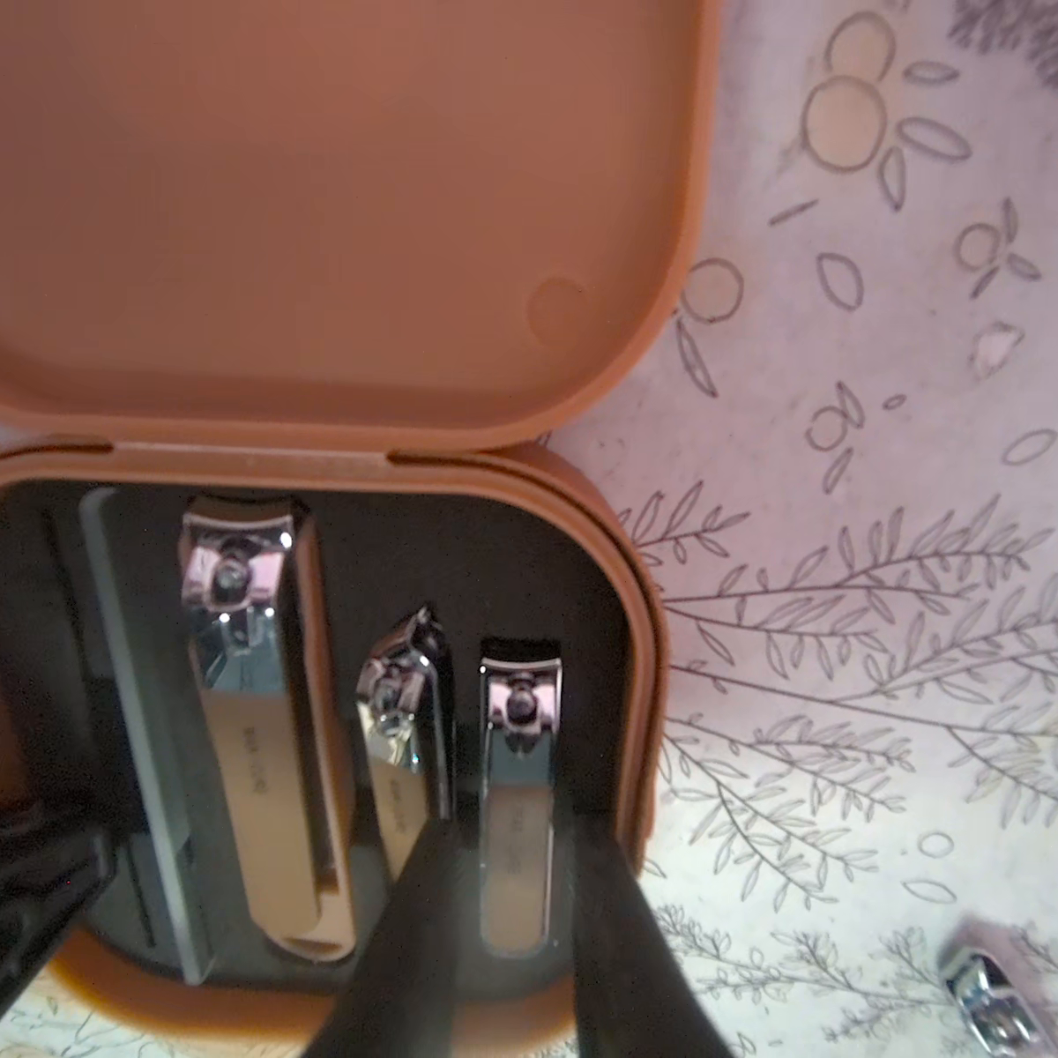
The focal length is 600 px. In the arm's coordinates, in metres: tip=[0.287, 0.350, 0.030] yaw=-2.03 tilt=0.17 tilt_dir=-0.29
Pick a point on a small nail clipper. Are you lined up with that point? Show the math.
Small nail clipper: at (520, 724)
Going straight down, the gripper lands at: (516, 846)
Offset right in the image ≈ 0.001 m
Offset up in the image ≈ 0.023 m
Image right, in the arm's axes = (cos(yaw), sin(yaw)) = (cos(-2.03), sin(-2.03)) = (-0.443, -0.896)
Image up, in the arm's axes = (-sin(yaw), cos(yaw)) = (0.896, -0.443)
Move = offset right × image right + offset up × image up = 0.001 × (-0.443, -0.896) + 0.023 × (0.896, -0.443) = (0.020, -0.011) m
New position = tip + move = (0.287, 0.350) + (0.020, -0.011) = (0.307, 0.339) m
Length of the move = √(0.020² + (-0.011)²) = 0.023 m
Lined up (within 0.02 m)? 0.023 ≥ 0.02, so no
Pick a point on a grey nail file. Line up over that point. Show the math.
Grey nail file: at (132, 661)
Going straight down, the gripper lands at: (516, 846)
Offset right in the image ≈ -0.060 m
Offset up in the image ≈ 0.031 m
Image right, in the arm's axes = (cos(yaw), sin(yaw)) = (cos(-2.03), sin(-2.03)) = (-0.443, -0.896)
Image up, in the arm's axes = (-sin(yaw), cos(yaw)) = (0.896, -0.443)
Move = offset right × image right + offset up × image up = -0.060 × (-0.443, -0.896) + 0.031 × (0.896, -0.443) = (0.054, 0.040) m
New position = tip + move = (0.287, 0.350) + (0.054, 0.040) = (0.341, 0.390) m
Length of the move = √(0.054² + 0.040²) = 0.067 m
Lined up before the move (within 0.02 m)? 0.067 ≥ 0.02, so no
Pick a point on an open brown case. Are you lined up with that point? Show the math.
Open brown case: at (641, 643)
Going straight down, the gripper lands at: (516, 846)
Offset right in the image ≈ 0.017 m
Offset up in the image ≈ 0.038 m
Image right, in the arm's axes = (cos(yaw), sin(yaw)) = (cos(-2.03), sin(-2.03)) = (-0.443, -0.896)
Image up, in the arm's axes = (-sin(yaw), cos(yaw)) = (0.896, -0.443)
Move = offset right × image right + offset up × image up = 0.017 × (-0.443, -0.896) + 0.038 × (0.896, -0.443) = (0.027, -0.032) m
New position = tip + move = (0.287, 0.350) + (0.027, -0.032) = (0.314, 0.318) m
Length of the move = √(0.027² + (-0.032)²) = 0.042 m
Lined up (within 0.02 m)? 0.042 ≥ 0.02, so no
